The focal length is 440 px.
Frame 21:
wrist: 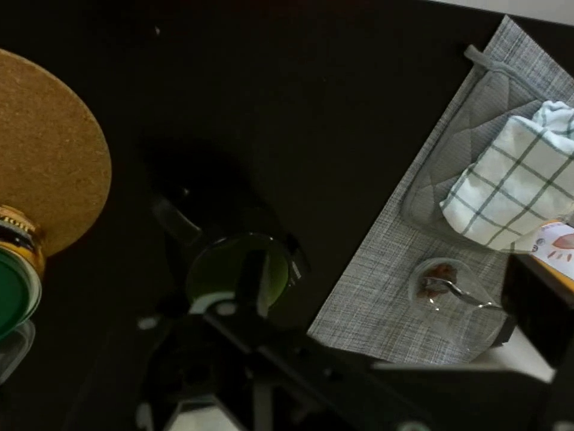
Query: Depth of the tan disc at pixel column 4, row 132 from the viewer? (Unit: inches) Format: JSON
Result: {"estimate_in": 13.3}
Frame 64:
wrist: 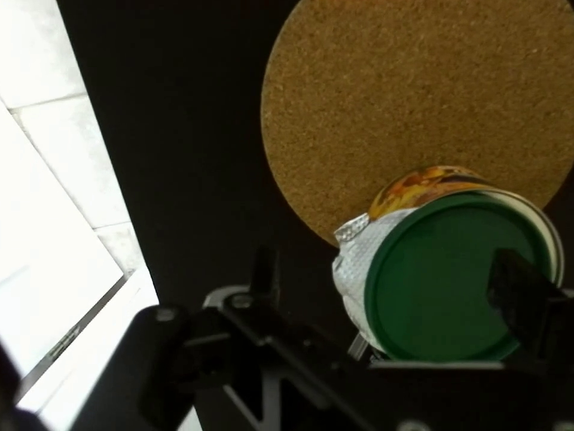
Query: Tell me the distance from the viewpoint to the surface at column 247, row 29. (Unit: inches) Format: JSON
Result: {"estimate_in": 9.4}
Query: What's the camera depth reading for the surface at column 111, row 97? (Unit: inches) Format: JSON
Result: {"estimate_in": 10.0}
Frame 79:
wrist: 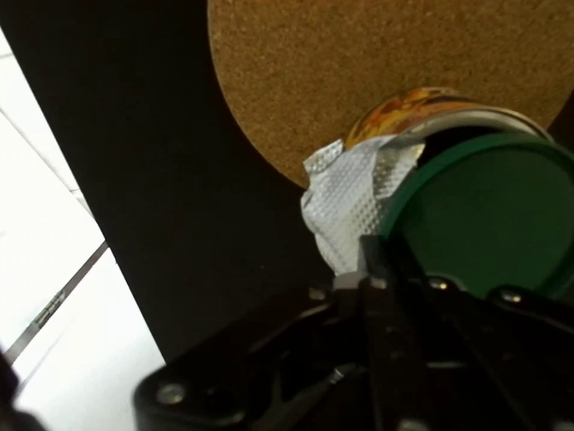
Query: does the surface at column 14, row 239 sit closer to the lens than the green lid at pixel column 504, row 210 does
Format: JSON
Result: {"estimate": false}
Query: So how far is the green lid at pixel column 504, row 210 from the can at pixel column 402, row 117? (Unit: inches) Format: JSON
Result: {"estimate_in": 2.1}
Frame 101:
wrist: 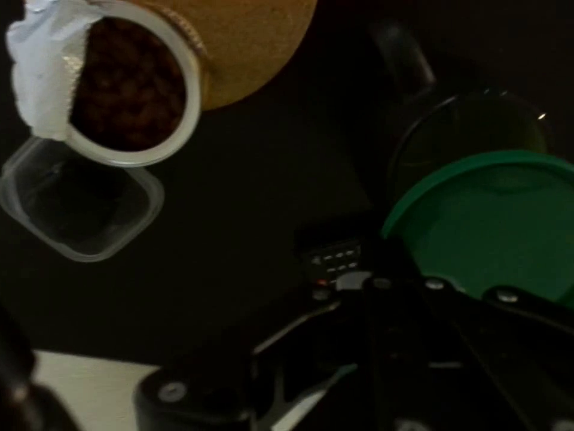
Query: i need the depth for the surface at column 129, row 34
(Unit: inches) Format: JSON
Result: {"estimate_in": 9.6}
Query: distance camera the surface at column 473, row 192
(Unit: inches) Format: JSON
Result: {"estimate_in": 6.5}
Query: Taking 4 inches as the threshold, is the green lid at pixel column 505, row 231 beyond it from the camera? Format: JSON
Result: {"estimate": true}
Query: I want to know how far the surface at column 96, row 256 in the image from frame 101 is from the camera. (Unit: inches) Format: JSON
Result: {"estimate_in": 12.6}
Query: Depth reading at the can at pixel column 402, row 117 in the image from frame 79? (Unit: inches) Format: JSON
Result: {"estimate_in": 6.9}
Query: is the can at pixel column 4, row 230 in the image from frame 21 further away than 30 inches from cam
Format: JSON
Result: {"estimate": false}
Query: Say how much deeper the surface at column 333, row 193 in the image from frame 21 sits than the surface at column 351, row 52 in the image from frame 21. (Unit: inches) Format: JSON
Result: {"estimate_in": 2.7}
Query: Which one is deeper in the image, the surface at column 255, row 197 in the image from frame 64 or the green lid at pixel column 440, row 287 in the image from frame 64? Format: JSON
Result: {"estimate": "surface at column 255, row 197 in the image from frame 64"}
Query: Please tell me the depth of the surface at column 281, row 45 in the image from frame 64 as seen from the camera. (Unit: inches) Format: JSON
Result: {"estimate_in": 9.3}
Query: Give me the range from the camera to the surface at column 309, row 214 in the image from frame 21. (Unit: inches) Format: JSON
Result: {"estimate_in": 18.8}
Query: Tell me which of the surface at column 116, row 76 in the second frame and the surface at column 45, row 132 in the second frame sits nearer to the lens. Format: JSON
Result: {"estimate": "surface at column 116, row 76 in the second frame"}
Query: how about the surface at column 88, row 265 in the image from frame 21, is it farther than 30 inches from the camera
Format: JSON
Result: {"estimate": false}
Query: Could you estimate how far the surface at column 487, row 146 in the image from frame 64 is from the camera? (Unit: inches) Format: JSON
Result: {"estimate_in": 9.7}
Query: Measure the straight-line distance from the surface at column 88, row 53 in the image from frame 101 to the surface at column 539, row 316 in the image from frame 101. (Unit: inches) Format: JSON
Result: {"estimate_in": 9.9}
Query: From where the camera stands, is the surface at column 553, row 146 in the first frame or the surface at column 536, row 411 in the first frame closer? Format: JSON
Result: {"estimate": "surface at column 536, row 411 in the first frame"}
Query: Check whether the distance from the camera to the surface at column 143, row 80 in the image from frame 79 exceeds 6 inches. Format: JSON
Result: {"estimate": true}
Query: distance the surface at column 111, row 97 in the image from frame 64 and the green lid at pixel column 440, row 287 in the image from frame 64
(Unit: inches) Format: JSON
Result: {"estimate_in": 8.1}
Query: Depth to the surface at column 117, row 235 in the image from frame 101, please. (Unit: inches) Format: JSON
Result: {"estimate_in": 12.5}
